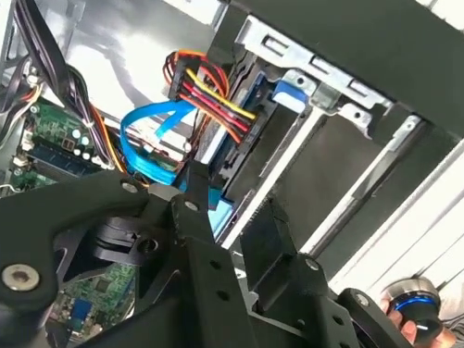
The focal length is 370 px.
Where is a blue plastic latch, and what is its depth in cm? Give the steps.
Location: (287, 94)
Endpoints: (275, 88), (305, 104)
Span in the image = √((305 − 275)² + (104 − 88)²) = 34 px
True span ≈ 1.7 cm
Distance from the camera = focal length × true span / span in the image = 370 × 1.7 / 34 = 18.5 cm
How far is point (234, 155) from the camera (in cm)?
21.0
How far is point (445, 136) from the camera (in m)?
0.178
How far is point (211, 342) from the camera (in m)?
0.066
